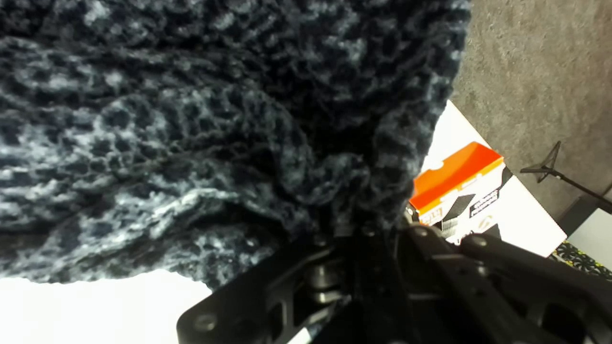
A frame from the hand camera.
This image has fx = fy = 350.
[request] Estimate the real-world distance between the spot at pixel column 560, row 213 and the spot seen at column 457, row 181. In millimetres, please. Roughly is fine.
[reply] 2809
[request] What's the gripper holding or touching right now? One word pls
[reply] Cloth
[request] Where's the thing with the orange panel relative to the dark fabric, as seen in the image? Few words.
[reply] To the right of the fabric
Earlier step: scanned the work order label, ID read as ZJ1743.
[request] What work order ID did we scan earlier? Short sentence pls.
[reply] The work order ID scanned earlier was ZJ1743.
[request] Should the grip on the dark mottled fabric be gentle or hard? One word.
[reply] Gentle
